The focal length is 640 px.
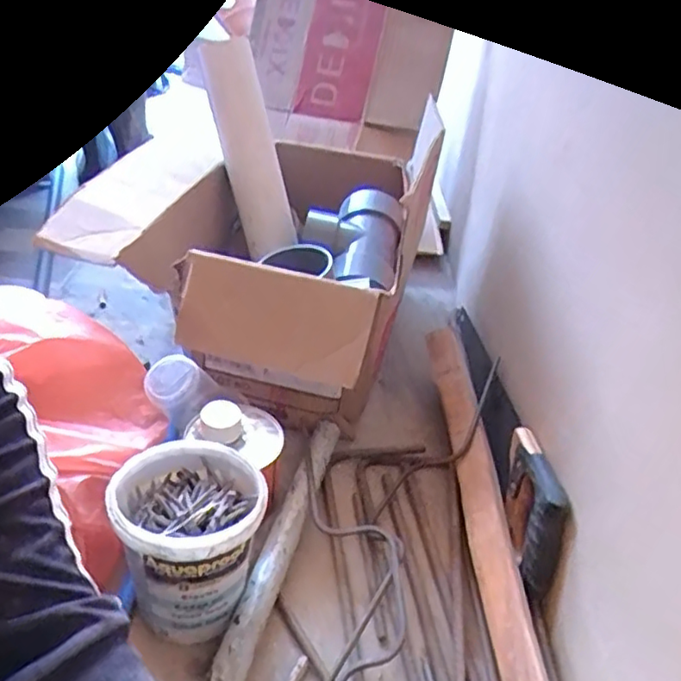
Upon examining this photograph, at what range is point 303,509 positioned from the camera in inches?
26.49

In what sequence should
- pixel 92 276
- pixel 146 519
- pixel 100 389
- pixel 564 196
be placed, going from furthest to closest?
pixel 92 276
pixel 100 389
pixel 564 196
pixel 146 519

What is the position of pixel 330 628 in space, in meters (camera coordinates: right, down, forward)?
(-0.009, 0.272, 0.606)

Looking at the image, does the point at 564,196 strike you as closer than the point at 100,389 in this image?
Yes

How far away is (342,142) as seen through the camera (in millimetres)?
1186

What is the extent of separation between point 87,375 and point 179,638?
28.8 cm

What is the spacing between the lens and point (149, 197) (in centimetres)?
80.9

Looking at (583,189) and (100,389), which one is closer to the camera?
(583,189)

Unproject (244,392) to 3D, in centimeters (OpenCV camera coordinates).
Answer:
(-11.6, 6.3, 77.6)

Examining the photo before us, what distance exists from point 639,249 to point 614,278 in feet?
0.29

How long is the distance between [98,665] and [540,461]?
0.45 meters

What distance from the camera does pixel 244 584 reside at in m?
0.58

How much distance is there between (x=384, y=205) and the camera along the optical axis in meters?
0.94

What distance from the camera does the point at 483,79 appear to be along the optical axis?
3.726 ft

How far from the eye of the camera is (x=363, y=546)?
0.67m

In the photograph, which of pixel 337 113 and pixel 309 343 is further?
pixel 337 113

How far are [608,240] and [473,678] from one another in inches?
15.67

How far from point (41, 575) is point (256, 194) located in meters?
0.66

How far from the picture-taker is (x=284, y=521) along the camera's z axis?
2.118 ft

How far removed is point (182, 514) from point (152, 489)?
0.06 metres

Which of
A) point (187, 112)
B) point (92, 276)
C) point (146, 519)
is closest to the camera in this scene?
point (146, 519)

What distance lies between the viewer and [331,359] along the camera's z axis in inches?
27.02

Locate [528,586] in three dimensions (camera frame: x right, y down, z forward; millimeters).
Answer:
(180, 235, 614)
